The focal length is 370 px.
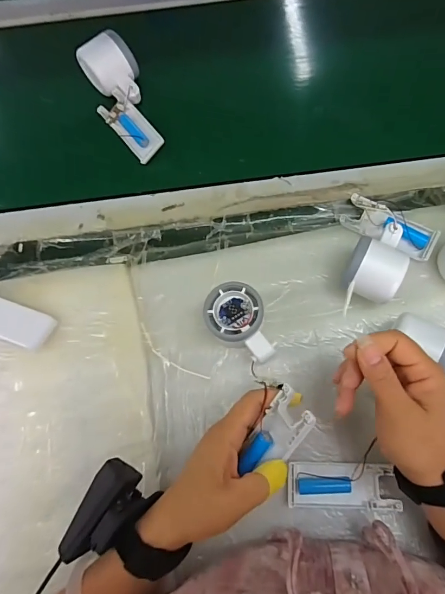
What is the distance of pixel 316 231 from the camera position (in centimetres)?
42.4

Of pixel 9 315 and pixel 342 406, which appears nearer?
pixel 342 406

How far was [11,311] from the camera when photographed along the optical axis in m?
0.41

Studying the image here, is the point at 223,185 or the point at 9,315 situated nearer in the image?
the point at 9,315

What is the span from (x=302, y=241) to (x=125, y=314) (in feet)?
0.69

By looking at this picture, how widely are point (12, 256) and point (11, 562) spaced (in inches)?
12.12

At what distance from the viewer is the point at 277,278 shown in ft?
1.37

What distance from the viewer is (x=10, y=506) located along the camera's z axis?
383mm

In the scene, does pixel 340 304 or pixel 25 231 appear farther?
pixel 25 231

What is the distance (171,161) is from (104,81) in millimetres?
340

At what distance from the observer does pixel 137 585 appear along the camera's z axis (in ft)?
1.01

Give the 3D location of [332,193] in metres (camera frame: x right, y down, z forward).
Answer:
(0.133, -0.125, 0.432)

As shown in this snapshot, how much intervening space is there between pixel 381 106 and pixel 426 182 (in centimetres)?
37.9

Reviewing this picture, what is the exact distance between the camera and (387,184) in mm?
427

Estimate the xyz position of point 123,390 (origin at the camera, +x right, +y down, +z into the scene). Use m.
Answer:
(-0.099, 0.095, 0.398)

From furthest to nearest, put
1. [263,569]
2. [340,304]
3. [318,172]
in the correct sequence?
1. [318,172]
2. [340,304]
3. [263,569]

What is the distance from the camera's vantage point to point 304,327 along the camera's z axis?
0.40 meters

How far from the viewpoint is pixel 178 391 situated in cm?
39.6

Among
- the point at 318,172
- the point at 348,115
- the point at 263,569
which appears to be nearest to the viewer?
the point at 263,569

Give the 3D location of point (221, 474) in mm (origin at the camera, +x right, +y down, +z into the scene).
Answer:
(1, 131, 280)

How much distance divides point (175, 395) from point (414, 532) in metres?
0.27

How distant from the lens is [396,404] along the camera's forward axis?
258mm

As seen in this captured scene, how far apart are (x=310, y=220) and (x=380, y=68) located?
0.47m
